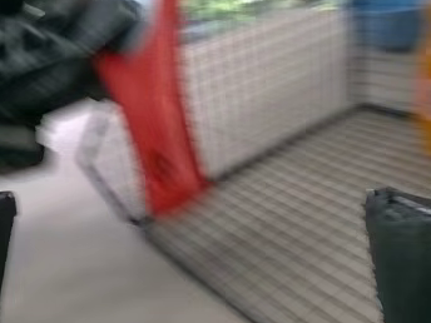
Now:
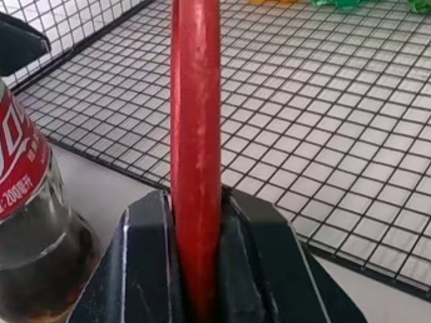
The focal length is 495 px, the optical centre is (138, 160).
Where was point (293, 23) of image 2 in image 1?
out of view
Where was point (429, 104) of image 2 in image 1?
out of view
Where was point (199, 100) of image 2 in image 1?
moved
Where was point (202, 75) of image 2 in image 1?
moved
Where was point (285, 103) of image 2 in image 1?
out of view
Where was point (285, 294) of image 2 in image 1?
on the gripper
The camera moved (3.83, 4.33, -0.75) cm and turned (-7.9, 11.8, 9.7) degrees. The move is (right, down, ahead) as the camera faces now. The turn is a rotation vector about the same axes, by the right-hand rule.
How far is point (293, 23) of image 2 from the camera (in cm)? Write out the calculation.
In image 1: out of view, so can't triangulate
Depth ≈ 36.1 cm
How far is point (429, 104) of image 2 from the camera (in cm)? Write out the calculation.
In image 1: out of view, so can't triangulate
Depth ≈ 26.1 cm
